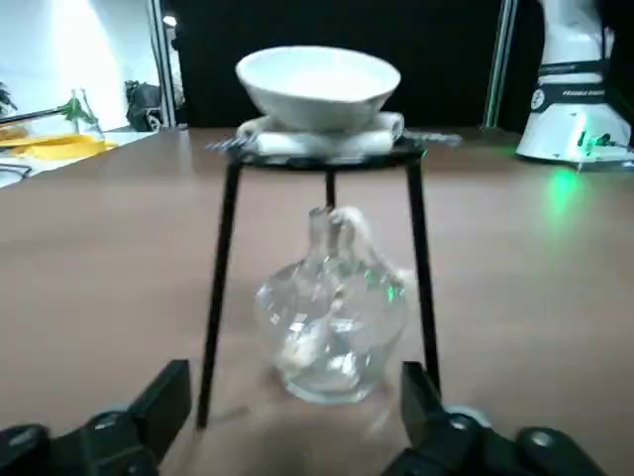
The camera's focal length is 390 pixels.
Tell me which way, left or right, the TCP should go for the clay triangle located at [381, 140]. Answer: right
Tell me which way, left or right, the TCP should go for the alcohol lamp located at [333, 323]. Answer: right
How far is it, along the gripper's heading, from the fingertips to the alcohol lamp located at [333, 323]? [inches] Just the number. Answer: 0.8
